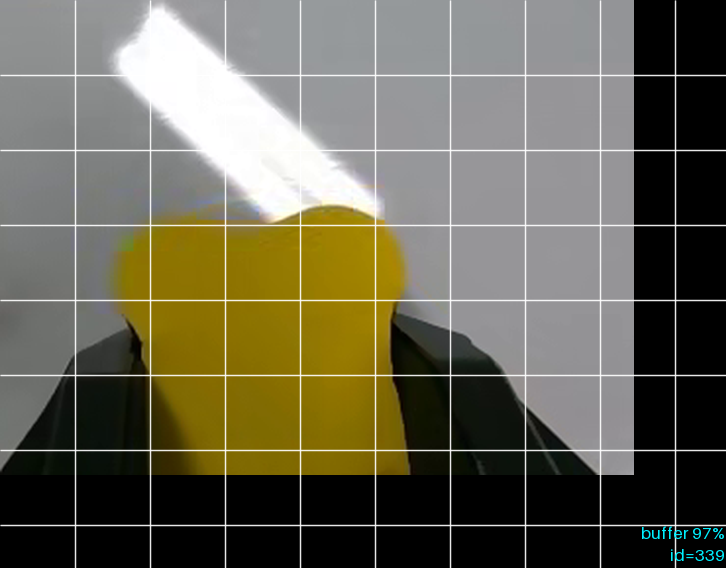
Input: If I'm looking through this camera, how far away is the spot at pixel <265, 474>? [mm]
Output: 85
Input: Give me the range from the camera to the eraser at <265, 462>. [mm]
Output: 85
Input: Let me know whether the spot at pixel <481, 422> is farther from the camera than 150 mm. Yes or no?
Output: no
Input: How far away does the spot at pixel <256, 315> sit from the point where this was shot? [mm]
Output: 91
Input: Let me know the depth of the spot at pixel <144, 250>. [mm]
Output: 94
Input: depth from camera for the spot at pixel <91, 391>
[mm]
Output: 76
